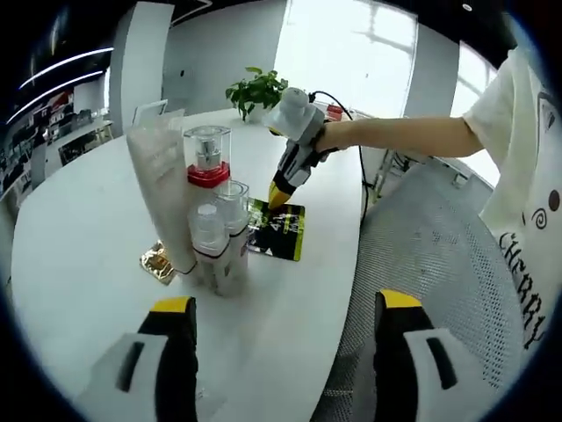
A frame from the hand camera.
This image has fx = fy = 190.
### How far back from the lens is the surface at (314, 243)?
28.8 cm

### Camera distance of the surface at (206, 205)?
13.4 cm

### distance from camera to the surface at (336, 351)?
15.4 cm

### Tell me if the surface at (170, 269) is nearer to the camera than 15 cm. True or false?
false

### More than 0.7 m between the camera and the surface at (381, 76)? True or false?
true

